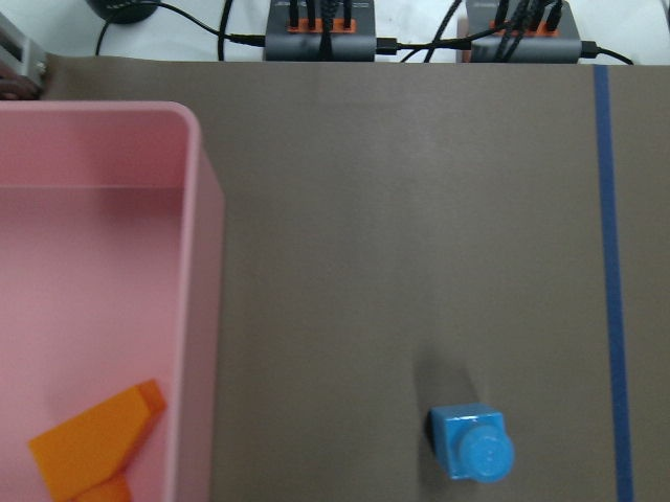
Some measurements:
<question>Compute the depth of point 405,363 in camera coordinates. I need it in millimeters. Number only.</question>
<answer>297</answer>
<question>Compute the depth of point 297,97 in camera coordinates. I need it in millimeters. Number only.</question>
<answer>323</answer>
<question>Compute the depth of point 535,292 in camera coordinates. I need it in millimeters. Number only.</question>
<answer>305</answer>
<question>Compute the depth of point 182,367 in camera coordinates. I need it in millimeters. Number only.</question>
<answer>195</answer>
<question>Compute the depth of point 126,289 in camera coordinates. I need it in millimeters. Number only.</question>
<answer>300</answer>
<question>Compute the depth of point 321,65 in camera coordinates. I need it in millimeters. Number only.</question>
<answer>327</answer>
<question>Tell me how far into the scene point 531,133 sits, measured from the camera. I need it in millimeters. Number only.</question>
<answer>322</answer>
